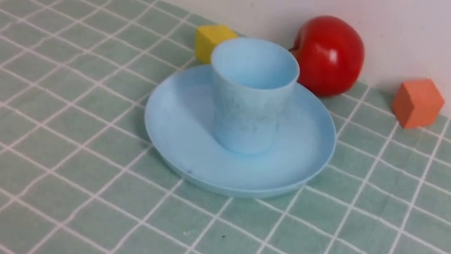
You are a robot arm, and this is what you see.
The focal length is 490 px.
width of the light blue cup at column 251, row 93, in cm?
6.9 cm.
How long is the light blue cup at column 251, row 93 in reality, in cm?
10.5 cm.
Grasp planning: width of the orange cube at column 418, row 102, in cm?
5.2 cm.
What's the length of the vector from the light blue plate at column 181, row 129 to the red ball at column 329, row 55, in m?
0.172 m.
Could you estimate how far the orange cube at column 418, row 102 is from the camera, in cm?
51.6 cm.
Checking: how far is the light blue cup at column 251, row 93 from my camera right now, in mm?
404 mm.
